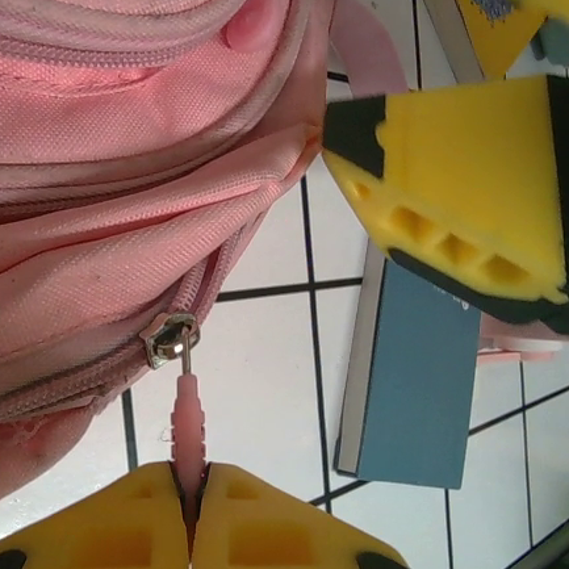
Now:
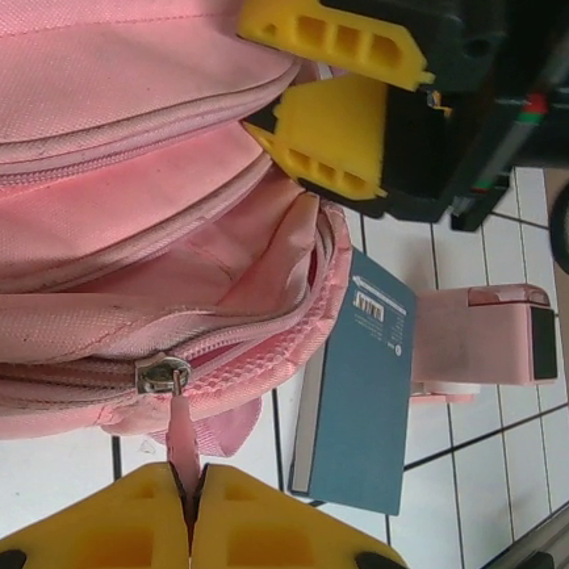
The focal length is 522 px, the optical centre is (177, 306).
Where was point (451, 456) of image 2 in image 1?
[522, 416]
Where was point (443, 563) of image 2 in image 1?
[508, 529]
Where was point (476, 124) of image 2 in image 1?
out of view
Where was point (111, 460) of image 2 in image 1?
[127, 454]
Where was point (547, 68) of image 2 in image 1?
out of view
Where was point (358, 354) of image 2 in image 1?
[417, 313]
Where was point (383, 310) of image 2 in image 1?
hidden
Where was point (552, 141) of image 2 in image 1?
moved
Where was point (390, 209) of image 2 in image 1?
moved
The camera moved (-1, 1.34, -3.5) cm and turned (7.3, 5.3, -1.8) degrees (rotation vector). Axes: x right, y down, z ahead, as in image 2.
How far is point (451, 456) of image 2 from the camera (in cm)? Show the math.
Match in image 1: (522, 416)
Lens distortion: small
With the camera's turn undone = (522, 416) rotated by (-7.3, -5.3, 1.8) degrees = (463, 490)
Parallax in y = 490 - 456 = 34 px
Pixels from centre = 490 - 306 = 184 px
Depth = (focal length * move down - pixels from centre * move ahead) / parallax = (522 * 1.34 - 184 * (-3.5)) / 34 = (699.48 - (-644)) / 34 = 1343.48 / 34 = 39.5 cm
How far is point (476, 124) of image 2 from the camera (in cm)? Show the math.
Match in image 1: out of view, so can't triangulate
Depth by eye: about 15.8 cm
